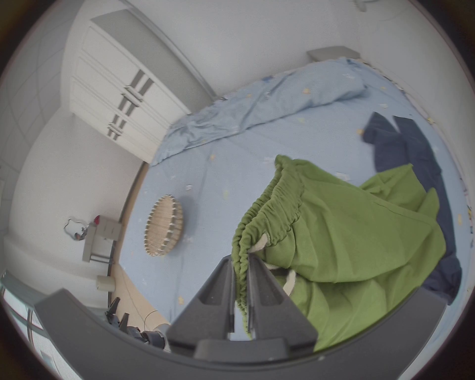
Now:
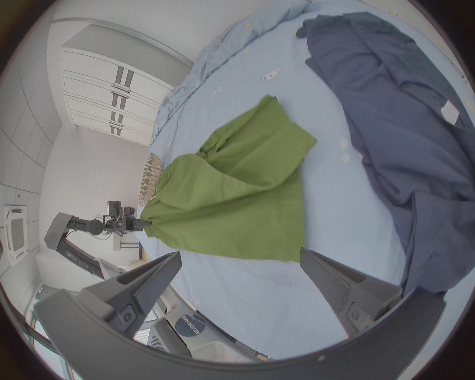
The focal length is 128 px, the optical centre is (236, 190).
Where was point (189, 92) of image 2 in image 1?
[222, 135]
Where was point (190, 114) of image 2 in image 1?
[229, 167]
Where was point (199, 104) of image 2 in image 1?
[242, 161]
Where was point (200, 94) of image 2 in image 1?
[242, 147]
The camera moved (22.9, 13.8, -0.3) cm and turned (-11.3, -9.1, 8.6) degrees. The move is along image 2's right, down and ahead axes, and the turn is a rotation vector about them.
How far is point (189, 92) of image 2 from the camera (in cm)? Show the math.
Match in image 1: (222, 135)
Lens distortion: too large to triangulate
Depth ~ 58.0 cm
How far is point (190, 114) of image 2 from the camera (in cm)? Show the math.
Match in image 1: (229, 167)
Lens distortion: too large to triangulate
Depth ~ 48.9 cm
